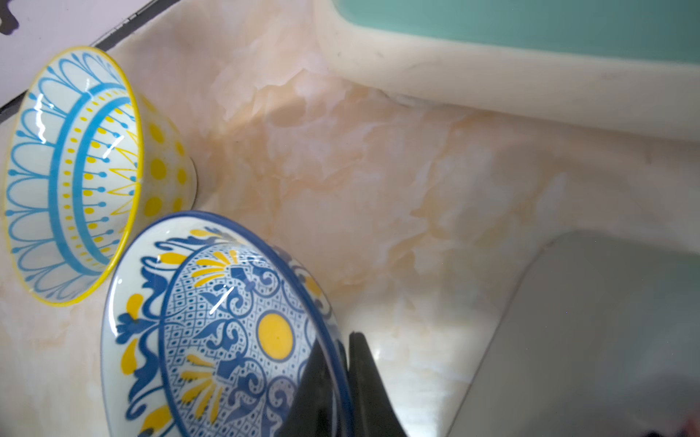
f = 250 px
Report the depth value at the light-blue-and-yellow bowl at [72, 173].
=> 15.7 cm
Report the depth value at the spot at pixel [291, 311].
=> 12.0 cm
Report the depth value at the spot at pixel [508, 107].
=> 9.3 cm
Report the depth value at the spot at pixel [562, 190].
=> 9.8 cm
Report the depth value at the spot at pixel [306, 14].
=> 14.1 cm
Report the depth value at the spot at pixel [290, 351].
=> 12.3 cm
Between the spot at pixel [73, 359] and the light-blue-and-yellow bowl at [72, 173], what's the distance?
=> 15.0 cm
